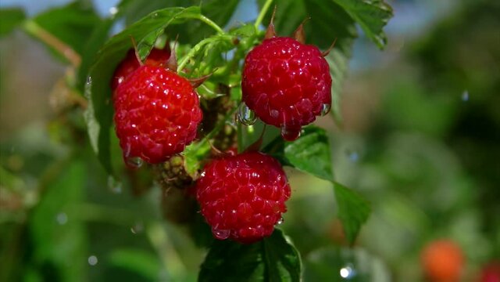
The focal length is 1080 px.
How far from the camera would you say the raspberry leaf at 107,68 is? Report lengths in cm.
24.3 centimetres.

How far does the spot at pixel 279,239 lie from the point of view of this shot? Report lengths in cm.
23.7 centimetres.

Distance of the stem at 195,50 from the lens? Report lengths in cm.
22.1 centimetres.

